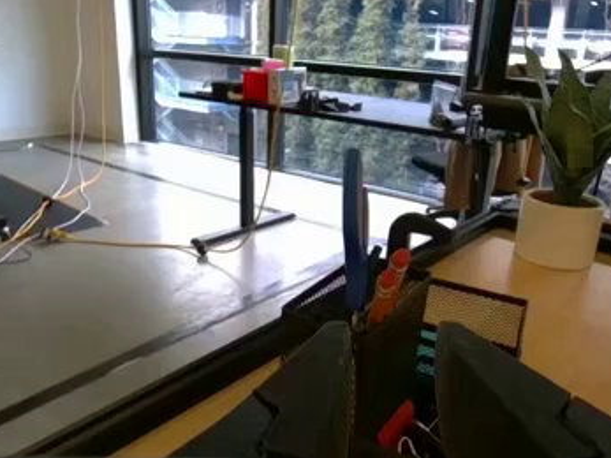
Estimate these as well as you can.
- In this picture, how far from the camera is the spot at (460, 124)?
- Approx. 199.1 cm
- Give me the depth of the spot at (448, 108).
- Approx. 213.5 cm
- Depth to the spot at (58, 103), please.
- Approx. 453.5 cm
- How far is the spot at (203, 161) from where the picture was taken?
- Approx. 455.8 cm
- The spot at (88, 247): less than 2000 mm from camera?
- No
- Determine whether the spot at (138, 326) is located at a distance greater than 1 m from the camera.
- Yes
